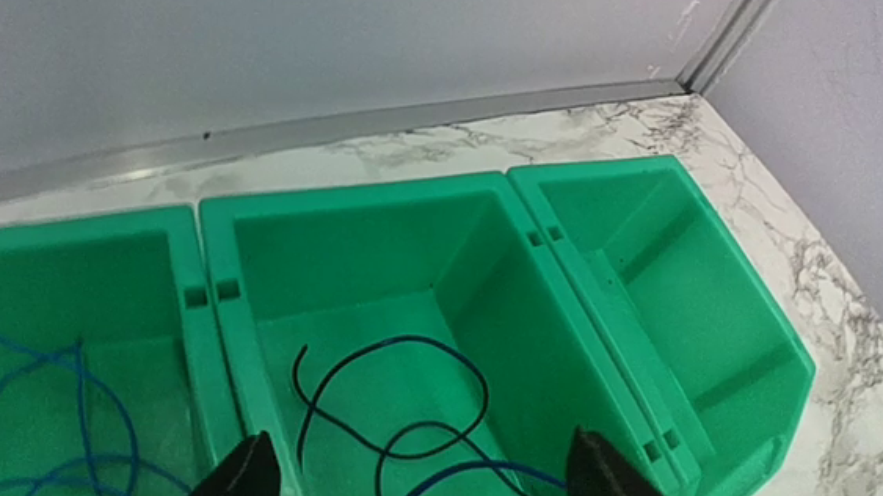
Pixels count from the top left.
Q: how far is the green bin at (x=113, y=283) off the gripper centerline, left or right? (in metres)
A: Best guess: 0.105 metres left.
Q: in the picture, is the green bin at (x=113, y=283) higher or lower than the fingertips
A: The green bin at (x=113, y=283) is higher in the picture.
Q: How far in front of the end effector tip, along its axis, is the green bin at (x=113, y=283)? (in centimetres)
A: Something like 6.8 centimetres.
